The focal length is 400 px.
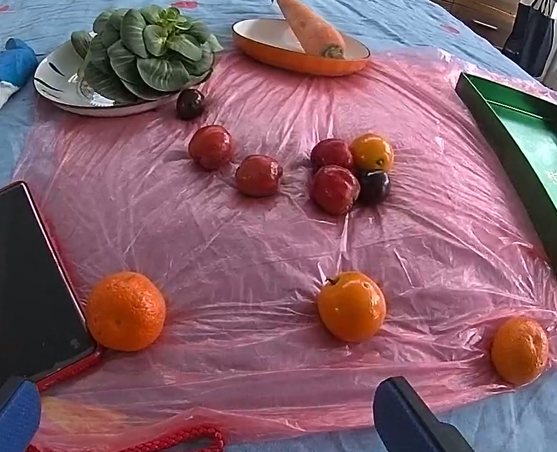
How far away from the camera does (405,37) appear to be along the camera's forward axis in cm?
59.6

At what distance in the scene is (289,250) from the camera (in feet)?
0.838

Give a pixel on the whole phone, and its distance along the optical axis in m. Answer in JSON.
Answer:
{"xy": [17, 282], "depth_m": 0.211}

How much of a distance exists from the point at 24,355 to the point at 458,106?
49.0 centimetres

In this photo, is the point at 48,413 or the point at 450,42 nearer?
the point at 48,413

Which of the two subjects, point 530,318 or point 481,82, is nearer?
point 530,318

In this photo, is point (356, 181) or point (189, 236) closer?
point (189, 236)

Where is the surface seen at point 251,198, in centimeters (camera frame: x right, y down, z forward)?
(-1.9, -1.9, 28.0)

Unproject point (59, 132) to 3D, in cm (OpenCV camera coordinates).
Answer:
(-18.9, -8.9, 30.7)

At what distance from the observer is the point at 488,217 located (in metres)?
0.313

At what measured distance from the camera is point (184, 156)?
0.982 feet

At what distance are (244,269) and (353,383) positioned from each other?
3.74 inches

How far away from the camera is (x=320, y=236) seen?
26.7 cm

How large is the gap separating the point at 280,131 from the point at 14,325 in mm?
252

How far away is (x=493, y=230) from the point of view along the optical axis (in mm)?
302

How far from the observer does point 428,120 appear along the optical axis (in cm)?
39.5

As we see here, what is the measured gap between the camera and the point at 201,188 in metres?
0.280

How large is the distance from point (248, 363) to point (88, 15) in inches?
21.91
